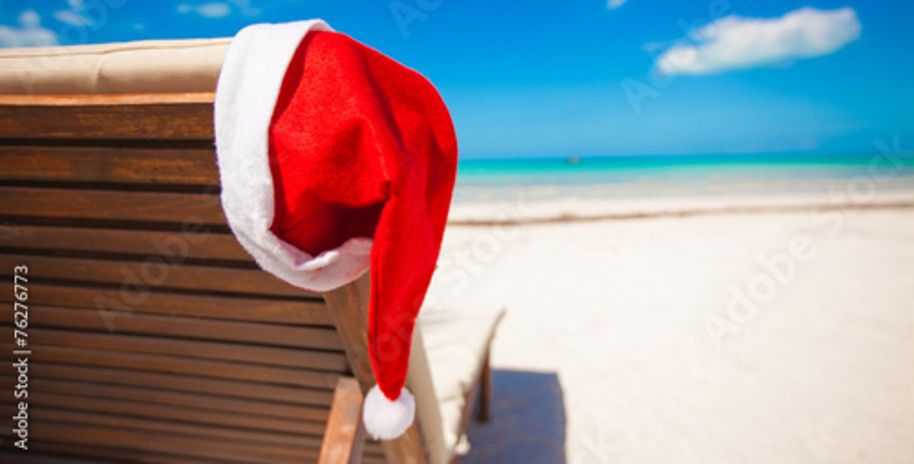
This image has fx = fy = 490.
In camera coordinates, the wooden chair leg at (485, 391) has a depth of 1.52 metres.
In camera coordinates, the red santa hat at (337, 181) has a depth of 0.45 metres.
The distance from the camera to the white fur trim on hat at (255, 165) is 0.44 metres.
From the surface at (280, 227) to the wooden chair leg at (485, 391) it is 1.20 metres.
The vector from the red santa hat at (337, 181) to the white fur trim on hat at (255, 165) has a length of 0.07 metres.
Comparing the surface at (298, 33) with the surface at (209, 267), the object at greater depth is the surface at (209, 267).
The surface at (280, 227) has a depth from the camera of 0.46 metres.
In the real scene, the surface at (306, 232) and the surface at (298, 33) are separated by 0.19 metres, point to point.
